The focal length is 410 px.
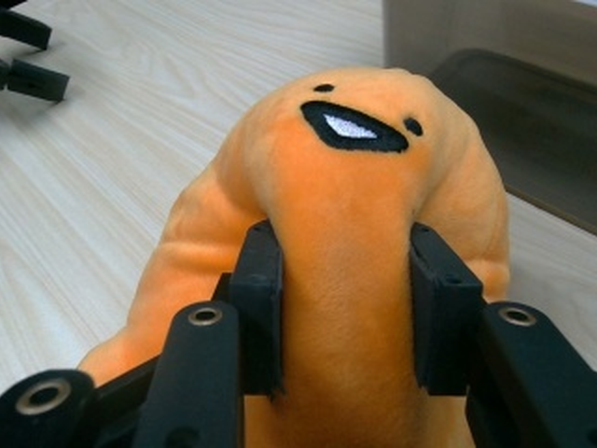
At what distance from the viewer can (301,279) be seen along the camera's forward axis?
78 mm

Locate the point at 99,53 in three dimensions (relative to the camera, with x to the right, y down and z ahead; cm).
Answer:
(-18.6, -16.0, 38.0)

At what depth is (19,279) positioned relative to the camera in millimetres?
244

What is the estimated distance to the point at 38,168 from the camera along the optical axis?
298 millimetres

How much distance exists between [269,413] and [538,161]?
246mm

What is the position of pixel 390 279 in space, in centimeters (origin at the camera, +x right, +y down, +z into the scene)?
(1.8, 1.1, 8.0)

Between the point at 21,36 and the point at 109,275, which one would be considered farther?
the point at 21,36

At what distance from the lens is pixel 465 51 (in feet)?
1.057

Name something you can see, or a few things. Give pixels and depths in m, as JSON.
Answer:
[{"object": "plush toy", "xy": [357, 187], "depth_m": 0.084}]

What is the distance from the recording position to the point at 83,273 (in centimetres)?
24.1

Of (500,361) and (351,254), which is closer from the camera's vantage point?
(500,361)

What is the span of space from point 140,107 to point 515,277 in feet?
0.963

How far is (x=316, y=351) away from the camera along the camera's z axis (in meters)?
0.075

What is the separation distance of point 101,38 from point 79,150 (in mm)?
158

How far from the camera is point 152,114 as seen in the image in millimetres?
319

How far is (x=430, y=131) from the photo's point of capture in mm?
99

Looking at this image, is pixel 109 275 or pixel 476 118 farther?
pixel 476 118

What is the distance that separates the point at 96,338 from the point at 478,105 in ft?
0.940
